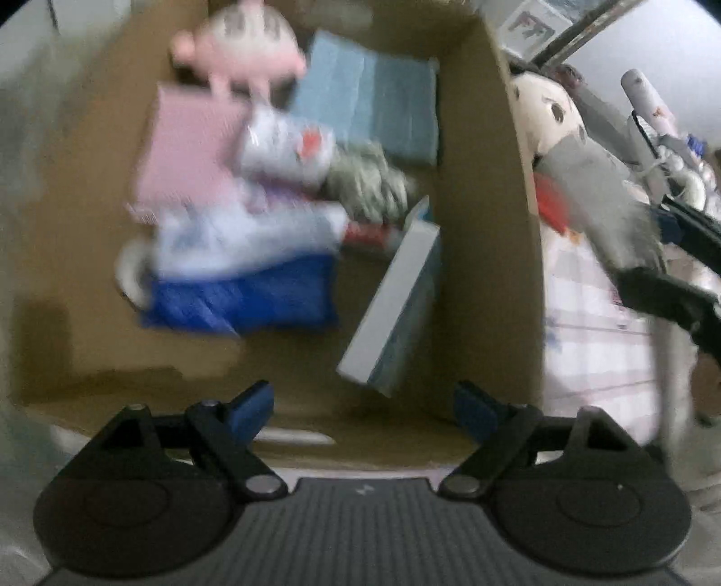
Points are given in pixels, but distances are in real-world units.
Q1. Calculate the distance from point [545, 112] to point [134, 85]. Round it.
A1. About 34 cm

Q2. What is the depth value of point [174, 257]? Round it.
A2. About 17 cm

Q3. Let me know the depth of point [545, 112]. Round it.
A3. About 24 cm

